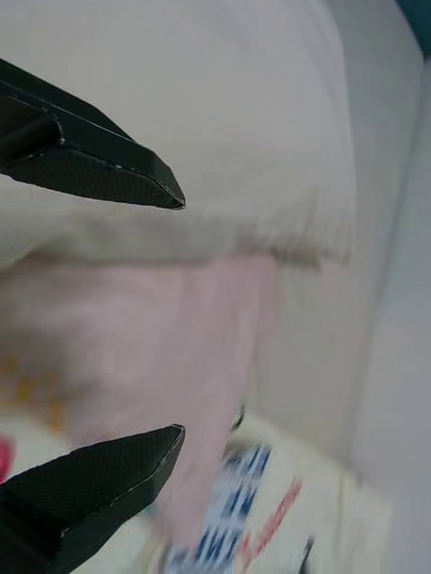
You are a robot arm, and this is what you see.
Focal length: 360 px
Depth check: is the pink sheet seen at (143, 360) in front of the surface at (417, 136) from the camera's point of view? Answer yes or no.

yes

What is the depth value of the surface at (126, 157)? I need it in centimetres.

8.0

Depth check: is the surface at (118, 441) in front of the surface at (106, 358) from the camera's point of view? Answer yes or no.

yes

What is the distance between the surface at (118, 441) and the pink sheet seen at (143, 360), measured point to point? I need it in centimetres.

21.4

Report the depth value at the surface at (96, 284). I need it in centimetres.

26.9

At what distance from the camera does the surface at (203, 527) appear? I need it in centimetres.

46.0

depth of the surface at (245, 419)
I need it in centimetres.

52.7

